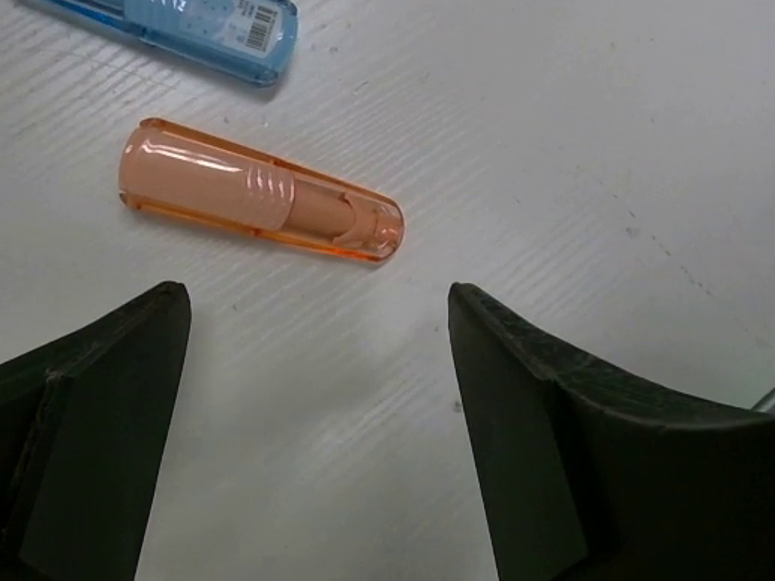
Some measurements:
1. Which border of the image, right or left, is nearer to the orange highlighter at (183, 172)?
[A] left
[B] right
[A]
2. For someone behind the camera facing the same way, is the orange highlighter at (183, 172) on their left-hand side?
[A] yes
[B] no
[A]
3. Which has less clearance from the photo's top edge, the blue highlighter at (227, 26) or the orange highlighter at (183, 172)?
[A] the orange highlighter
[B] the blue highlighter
[B]
